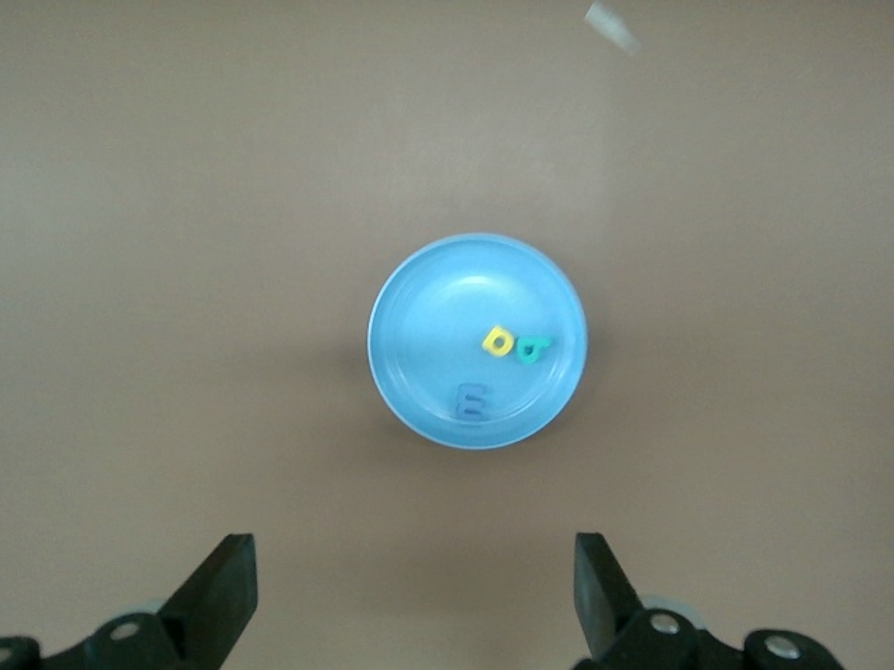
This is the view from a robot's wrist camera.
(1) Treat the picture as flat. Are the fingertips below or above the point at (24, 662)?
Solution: In the picture, the fingertips are above the point at (24, 662).
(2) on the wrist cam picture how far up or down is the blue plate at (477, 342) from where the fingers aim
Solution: Go 1.2 inches up.
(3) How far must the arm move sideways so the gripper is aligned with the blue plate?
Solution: It's 1.3 inches right.
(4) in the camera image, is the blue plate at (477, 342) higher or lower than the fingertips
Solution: In the camera image, the blue plate at (477, 342) appears higher than the fingertips.
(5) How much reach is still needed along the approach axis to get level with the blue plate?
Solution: Estimated 13.7 inches.
